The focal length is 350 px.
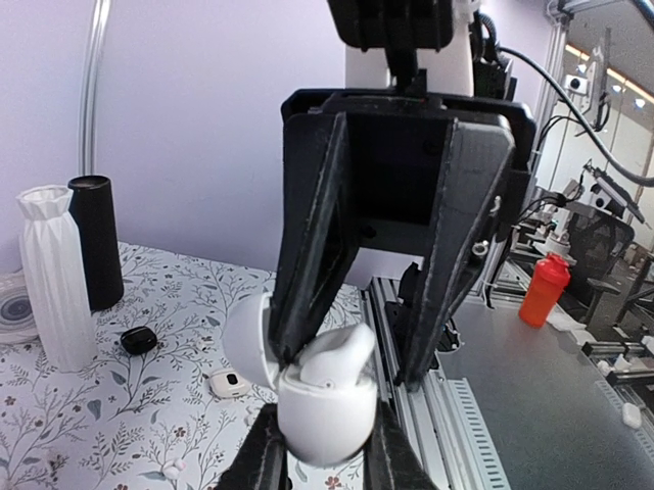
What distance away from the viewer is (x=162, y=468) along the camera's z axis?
290mm

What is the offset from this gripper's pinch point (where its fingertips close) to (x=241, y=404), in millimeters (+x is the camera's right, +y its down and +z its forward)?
(-106, 158, 310)

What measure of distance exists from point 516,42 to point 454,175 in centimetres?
75.4

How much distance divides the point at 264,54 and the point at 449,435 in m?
0.738

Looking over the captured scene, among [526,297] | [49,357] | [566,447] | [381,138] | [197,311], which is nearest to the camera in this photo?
[381,138]

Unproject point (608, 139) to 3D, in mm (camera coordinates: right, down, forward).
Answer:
(3148, -1121, 2855)

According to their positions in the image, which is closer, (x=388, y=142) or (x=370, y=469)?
(x=370, y=469)

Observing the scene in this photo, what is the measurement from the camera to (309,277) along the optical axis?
0.095 metres

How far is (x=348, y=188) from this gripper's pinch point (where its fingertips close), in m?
0.080

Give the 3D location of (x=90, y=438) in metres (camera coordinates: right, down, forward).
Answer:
(-0.265, 0.225, 0.290)

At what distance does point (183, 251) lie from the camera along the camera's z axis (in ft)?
2.595

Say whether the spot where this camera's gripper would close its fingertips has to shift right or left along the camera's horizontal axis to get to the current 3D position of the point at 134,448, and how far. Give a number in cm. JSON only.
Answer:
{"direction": "left", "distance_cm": 21.1}

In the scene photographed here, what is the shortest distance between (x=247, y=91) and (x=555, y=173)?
3295 mm

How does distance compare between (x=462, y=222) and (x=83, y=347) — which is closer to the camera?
(x=462, y=222)

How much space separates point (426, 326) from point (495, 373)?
1.904 feet

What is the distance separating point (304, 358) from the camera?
0.083 meters

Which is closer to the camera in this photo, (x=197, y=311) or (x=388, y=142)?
(x=388, y=142)

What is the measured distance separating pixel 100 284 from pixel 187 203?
31.2 centimetres

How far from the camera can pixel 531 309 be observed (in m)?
0.715

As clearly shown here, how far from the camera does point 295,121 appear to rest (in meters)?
0.116

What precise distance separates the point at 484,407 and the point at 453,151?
1.660 ft

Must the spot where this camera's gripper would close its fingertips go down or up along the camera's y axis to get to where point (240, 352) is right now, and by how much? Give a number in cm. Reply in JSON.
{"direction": "up", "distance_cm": 2.6}

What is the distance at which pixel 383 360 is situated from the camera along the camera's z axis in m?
0.539

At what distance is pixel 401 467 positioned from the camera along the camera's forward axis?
2.44 inches

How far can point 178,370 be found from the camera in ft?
1.421

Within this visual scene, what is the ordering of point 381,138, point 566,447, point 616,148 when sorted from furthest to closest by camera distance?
point 616,148
point 566,447
point 381,138

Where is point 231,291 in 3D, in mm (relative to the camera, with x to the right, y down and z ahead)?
(-177, 98, 647)
